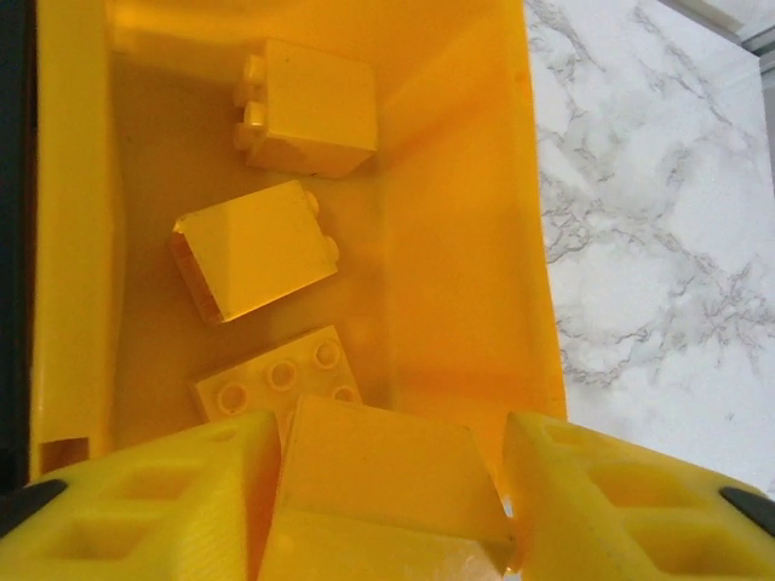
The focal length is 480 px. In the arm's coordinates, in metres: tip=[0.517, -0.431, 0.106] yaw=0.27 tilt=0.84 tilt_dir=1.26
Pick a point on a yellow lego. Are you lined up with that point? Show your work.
Yellow lego: at (308, 102)
Going straight down, the gripper lands at: (390, 436)
Offset right in the picture ~ -0.001 m
Offset up in the picture ~ 0.097 m
Picture right, in the arm's axes = (cos(yaw), sin(yaw)) = (cos(0.27), sin(0.27)) = (0.964, 0.267)
Picture up, in the arm's axes = (-sin(yaw), cos(yaw)) = (-0.267, 0.964)
Move = offset right * picture right + offset up * picture up = -0.001 * (0.964, 0.267) + 0.097 * (-0.267, 0.964) = (-0.027, 0.093) m
Goal = tip + move = (0.517, -0.431) + (-0.027, 0.093) = (0.490, -0.338) m
Distance to move = sqrt((-0.027)**2 + 0.093**2) = 0.097 m
Lined up (within 0.02 m)? 0.097 >= 0.02, so no
